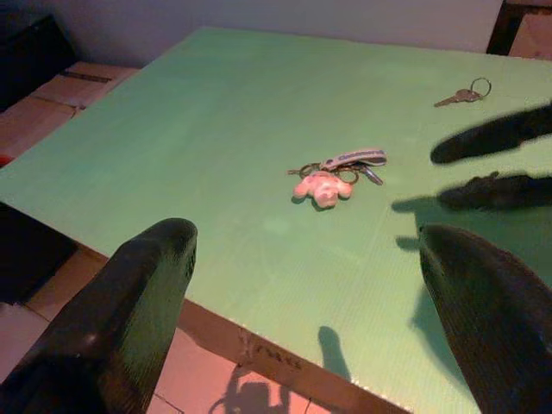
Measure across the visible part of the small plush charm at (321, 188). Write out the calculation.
Real size ~ 4.4 cm
Edge pixels: (302, 181), (345, 198)
Size in pixels = sqrt((345 - 302)**2 + (198 - 181)**2) = 46 px
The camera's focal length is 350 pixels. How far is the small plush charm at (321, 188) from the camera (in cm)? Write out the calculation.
Depth = focal length * real size / size in pixels = 350 * 4.4 / 46 = 33.5 cm
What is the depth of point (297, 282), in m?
0.282
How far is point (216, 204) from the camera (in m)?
0.345
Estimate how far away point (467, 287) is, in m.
0.077
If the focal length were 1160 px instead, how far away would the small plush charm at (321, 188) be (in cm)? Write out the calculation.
Depth = focal length * real size / size in pixels = 1160 * 4.4 / 46 = 111.0 cm
